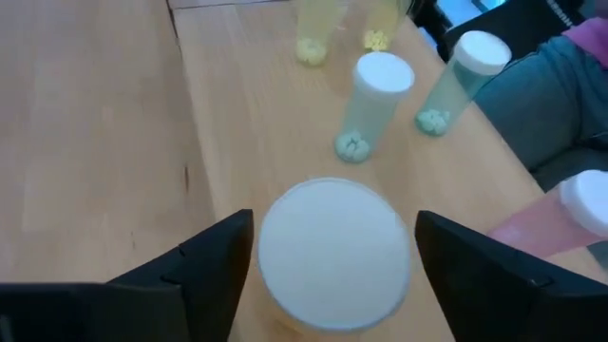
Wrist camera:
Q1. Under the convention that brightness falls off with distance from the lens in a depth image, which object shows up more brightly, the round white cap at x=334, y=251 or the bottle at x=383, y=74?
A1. The round white cap.

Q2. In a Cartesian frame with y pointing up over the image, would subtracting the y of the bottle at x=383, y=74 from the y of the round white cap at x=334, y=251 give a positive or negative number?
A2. Negative.

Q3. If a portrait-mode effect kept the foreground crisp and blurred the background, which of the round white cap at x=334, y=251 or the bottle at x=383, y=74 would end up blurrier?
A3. The bottle.

